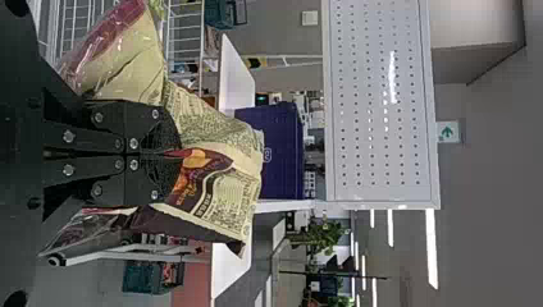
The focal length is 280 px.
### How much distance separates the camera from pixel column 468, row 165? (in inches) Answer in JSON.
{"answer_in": 108.4}

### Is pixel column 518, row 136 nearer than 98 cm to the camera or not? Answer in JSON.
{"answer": false}

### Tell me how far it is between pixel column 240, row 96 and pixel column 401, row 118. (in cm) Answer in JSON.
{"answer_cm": 119.0}

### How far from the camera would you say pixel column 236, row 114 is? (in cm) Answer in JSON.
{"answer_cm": 145.2}

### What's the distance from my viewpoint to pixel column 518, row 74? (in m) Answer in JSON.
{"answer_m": 2.052}

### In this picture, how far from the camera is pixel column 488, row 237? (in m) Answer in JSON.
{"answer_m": 2.421}

